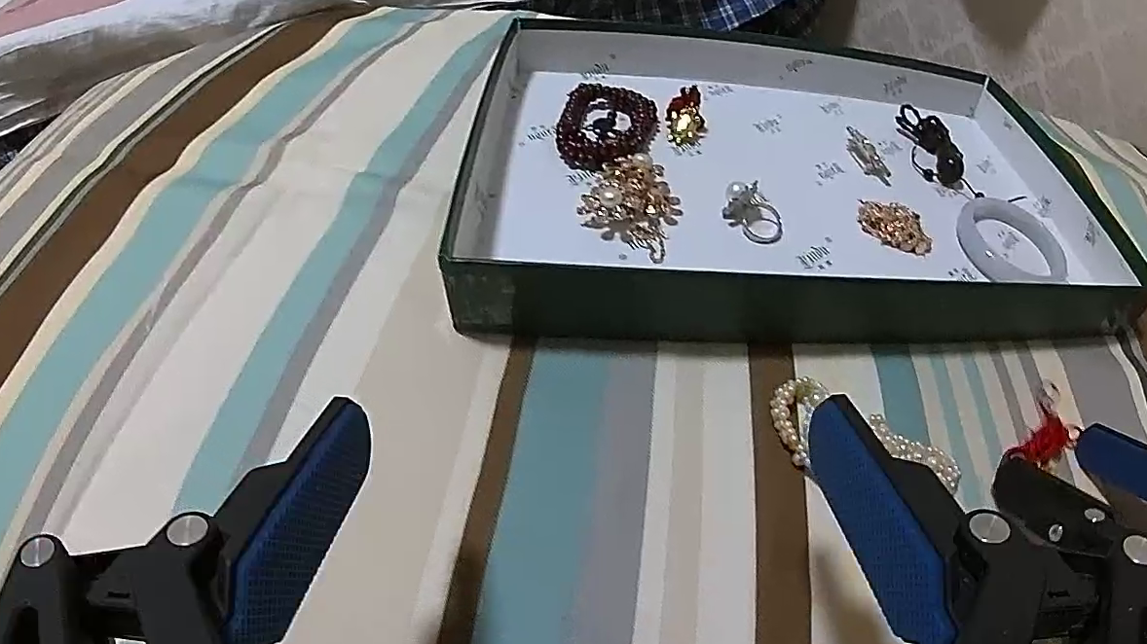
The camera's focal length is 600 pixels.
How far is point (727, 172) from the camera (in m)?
0.285
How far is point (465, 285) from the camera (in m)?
0.185
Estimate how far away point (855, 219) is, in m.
0.265
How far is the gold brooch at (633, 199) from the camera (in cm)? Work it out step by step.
True size ≈ 3.9 cm
Edge pixels: (597, 182), (676, 221)
Size in pixels = sqrt((676 - 597)^2 + (221 - 182)^2) = 88 px
Depth = focal length * true size / size in pixels = 600 * 3.9 / 88 = 26.6 cm
